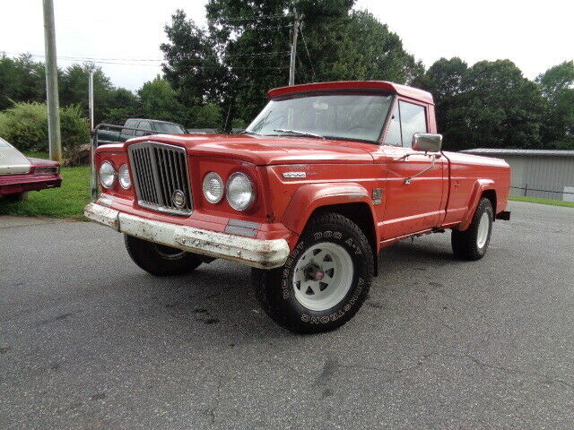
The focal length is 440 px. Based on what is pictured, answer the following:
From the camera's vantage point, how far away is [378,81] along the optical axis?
398cm

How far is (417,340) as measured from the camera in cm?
297

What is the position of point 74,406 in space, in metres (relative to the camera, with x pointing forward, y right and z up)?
(2.10, -1.02, -0.92)

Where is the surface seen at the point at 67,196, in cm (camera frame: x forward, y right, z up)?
(867, -435, 36)

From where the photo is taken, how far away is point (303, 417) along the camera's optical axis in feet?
6.83

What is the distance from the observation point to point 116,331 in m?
2.96

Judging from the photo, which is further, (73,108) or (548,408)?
(73,108)

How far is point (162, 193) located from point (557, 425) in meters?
2.62

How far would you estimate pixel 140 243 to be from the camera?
400 centimetres

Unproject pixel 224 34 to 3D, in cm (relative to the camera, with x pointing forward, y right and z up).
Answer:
(2895, -413, 1198)

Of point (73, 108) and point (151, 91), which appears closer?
point (73, 108)

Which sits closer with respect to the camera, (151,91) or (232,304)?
(232,304)

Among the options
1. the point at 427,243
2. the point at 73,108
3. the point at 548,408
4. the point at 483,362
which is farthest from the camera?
the point at 73,108

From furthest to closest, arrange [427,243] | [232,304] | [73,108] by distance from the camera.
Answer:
[73,108], [427,243], [232,304]

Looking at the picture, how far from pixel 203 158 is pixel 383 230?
1.61 metres

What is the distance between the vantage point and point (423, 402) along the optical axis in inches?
87.8

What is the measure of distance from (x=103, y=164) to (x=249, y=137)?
1.27 meters

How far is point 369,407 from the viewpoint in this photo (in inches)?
85.7

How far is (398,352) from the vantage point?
2.78m

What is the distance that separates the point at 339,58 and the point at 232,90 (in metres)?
7.33

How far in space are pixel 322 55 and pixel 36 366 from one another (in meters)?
26.8

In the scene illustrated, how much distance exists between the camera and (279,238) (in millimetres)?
2490

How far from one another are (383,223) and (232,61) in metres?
26.8
